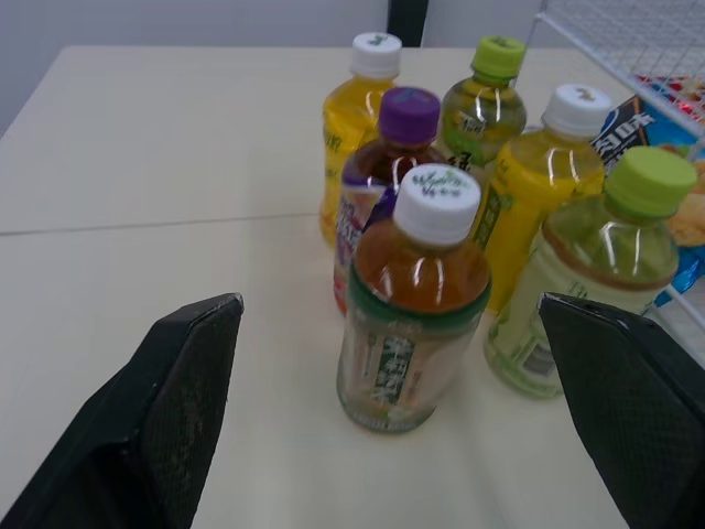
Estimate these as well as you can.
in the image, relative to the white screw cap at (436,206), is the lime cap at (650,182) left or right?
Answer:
right
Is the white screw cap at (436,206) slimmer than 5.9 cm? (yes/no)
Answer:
yes
